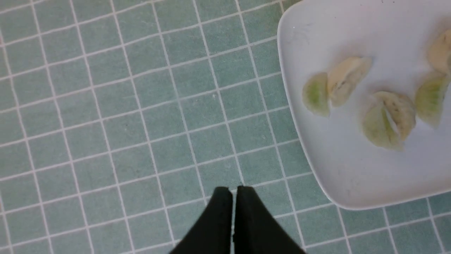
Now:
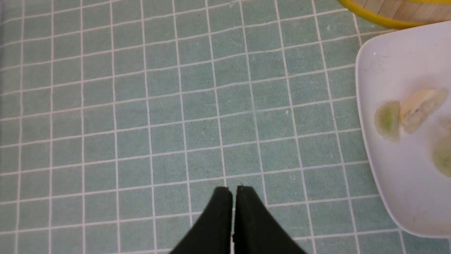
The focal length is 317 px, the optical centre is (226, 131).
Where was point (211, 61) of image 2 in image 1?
[121, 46]
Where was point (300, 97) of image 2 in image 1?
[225, 78]
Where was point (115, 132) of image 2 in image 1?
[25, 140]
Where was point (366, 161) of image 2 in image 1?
[297, 138]
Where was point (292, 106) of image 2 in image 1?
[218, 89]
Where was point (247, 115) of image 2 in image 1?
[172, 104]
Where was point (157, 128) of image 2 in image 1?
[72, 130]
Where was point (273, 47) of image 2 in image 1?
[189, 24]
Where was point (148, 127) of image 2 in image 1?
[62, 130]
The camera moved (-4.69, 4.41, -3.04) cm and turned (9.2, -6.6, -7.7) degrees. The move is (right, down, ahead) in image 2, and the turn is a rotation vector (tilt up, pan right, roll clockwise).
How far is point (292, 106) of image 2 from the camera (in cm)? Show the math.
Match in image 1: (218, 89)
Lens distortion: small
Corrected for the turn = (218, 89) rotated by (-9.2, 6.6, 7.7) degrees = (257, 142)
Disparity in y = 142 - 106 = 36 px
Pixels from centre = 142 - 131 = 11 px
Depth = (focal length * move down - pixels from centre * move ahead) / disparity = (317 * 4.41 - 11 * (-3.04)) / 36 = (1397.97 - (-33.44)) / 36 = 1431.41 / 36 = 39.8 cm
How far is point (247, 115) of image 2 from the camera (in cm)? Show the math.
Match in image 1: (172, 104)
Lens distortion: small
Corrected for the turn = (172, 104) rotated by (-9.2, 6.6, 7.7) degrees = (210, 150)
Disparity in x = 210 - 247 = -37 px
Pixels from centre = 210 - 226 = -16 px
Depth = (focal length * move right - pixels from centre * move ahead) / disparity = (317 * (-4.69) - (-16) * (-3.04)) / (-37) = (-1486.73 - 48.64) / (-37) = -1535.37 / (-37) = 41.5 cm
